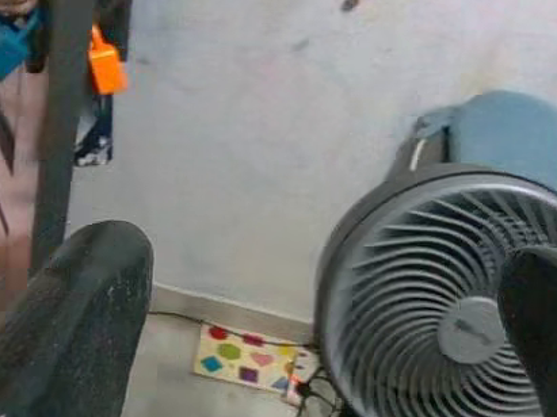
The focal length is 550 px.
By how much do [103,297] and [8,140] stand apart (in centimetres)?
70.1

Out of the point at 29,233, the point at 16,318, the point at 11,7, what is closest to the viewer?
the point at 16,318

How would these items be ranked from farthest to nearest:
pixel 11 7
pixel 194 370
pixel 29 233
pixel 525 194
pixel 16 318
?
pixel 194 370, pixel 29 233, pixel 11 7, pixel 525 194, pixel 16 318

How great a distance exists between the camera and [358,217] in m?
0.474

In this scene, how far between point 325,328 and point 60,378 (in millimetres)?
421

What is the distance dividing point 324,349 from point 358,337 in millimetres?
32

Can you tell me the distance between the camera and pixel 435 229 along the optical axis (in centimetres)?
44.4

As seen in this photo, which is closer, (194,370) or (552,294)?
(552,294)

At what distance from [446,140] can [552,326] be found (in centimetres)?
114.8

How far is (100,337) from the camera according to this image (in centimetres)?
7.4

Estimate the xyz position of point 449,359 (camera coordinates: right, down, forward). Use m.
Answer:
(0.148, 0.131, 0.472)

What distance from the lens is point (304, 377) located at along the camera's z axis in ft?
4.329

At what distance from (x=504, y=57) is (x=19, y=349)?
1.288 m

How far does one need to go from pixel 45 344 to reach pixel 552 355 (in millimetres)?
73

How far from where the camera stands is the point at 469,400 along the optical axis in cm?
48.9

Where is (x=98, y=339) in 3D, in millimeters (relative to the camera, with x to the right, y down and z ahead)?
(-24, 17, 73)

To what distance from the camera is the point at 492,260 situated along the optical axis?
45.4cm

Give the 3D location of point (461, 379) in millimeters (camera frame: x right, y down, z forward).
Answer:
(161, 152, 479)

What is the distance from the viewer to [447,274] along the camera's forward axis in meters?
0.454

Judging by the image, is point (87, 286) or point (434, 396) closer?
point (87, 286)

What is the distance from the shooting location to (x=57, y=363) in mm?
62

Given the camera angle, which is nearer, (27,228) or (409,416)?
(409,416)

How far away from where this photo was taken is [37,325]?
6.5 centimetres
